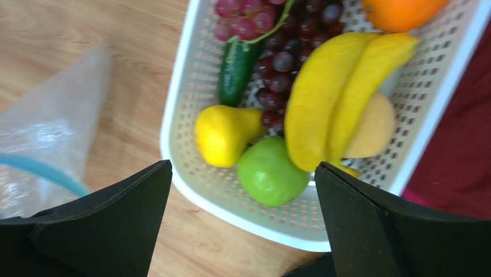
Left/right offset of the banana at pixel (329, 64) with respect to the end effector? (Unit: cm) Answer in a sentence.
Seen from the wrist camera, the banana at pixel (329, 64) is offset from the fingertips by 7.2 cm to the right.
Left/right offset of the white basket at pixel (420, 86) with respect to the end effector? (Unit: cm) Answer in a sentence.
Seen from the wrist camera, the white basket at pixel (420, 86) is offset from the fingertips by 16.4 cm to the right.
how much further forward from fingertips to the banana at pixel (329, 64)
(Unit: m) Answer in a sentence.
The forward distance from the fingertips along the gripper's pointing direction to the banana at pixel (329, 64) is 0.092 m.
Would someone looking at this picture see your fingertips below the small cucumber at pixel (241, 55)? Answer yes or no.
Yes.
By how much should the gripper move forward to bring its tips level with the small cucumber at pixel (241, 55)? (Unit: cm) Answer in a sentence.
The forward distance from the fingertips along the gripper's pointing direction to the small cucumber at pixel (241, 55) is 16.5 cm.
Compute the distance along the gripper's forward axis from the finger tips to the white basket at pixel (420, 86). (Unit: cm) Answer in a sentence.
Depth-wise, along the approach, the white basket at pixel (420, 86) lies in front of the fingers by 9.8 cm.
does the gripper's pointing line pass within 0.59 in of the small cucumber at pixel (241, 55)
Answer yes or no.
no
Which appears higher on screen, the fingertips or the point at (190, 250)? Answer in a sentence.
In the picture, the fingertips appear higher than the point at (190, 250).
